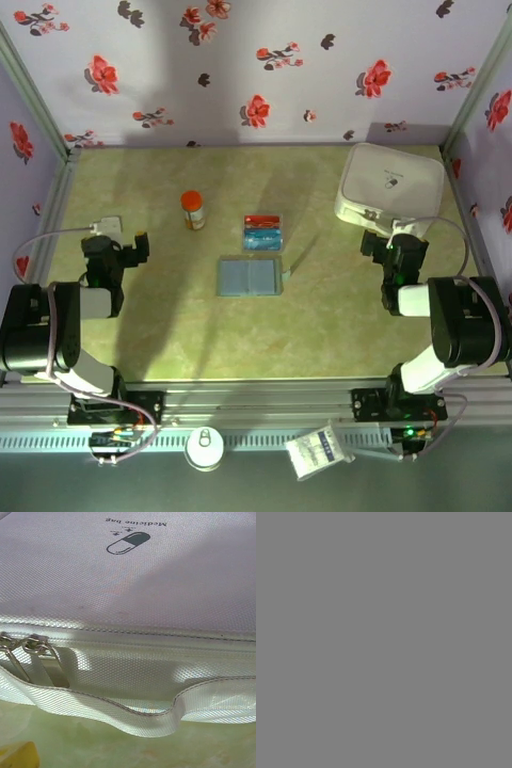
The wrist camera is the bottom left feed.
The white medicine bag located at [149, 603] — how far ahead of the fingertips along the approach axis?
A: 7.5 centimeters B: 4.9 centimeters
B

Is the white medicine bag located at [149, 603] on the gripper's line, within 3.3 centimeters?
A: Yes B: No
B

